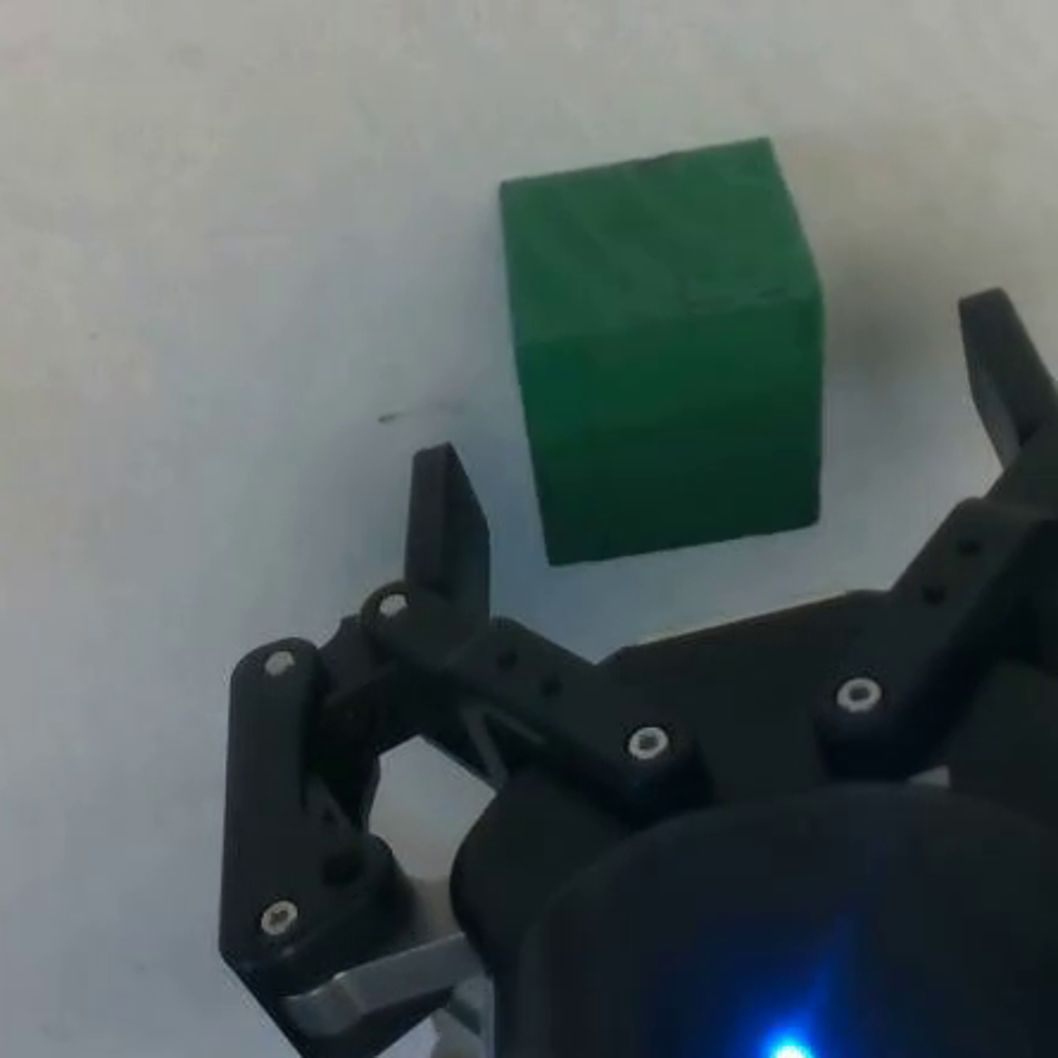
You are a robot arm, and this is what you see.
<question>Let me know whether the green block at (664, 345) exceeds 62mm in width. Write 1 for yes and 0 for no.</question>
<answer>0</answer>
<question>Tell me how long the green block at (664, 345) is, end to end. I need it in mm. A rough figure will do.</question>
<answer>67mm.</answer>
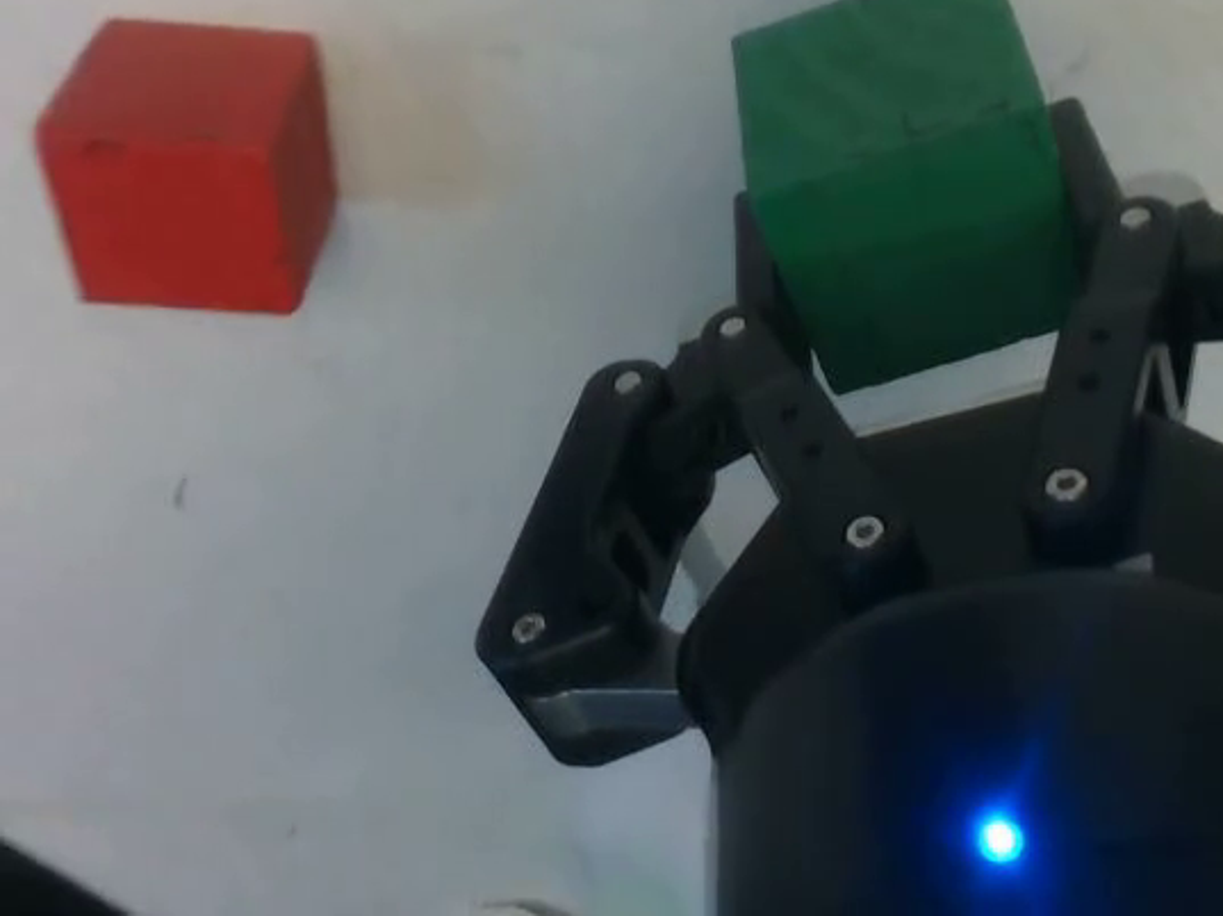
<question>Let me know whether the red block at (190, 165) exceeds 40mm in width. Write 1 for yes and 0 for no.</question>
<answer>1</answer>
